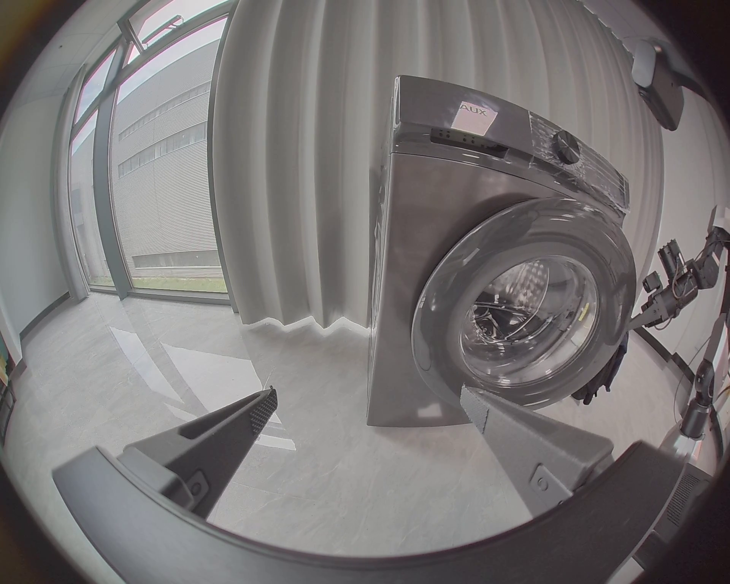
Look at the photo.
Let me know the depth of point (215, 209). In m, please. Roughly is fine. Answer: 0.79 m
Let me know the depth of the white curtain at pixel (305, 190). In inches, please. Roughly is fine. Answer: 29 in
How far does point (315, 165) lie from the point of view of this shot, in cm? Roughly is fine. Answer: 66 cm
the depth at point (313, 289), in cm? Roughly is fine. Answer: 94 cm
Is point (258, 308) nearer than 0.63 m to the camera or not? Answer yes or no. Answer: no
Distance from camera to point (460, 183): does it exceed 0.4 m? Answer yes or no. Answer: no
